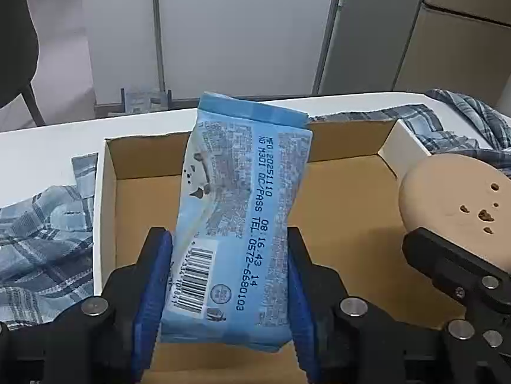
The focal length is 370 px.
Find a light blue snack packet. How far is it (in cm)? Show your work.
Pixel: (247, 151)
Edge pixels: (178, 216), (286, 227)
Span in the image = √((286 - 178)² + (227 - 216)²) = 109 px
Physical span ≈ 3.5 cm
Distance from the camera = focal length · physical span / span in the image = 370 · 3.5 / 109 = 11.9 cm
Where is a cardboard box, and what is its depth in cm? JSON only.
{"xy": [345, 212], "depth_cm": 25.8}
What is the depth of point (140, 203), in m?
0.246
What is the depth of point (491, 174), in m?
0.163
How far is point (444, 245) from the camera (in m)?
0.123
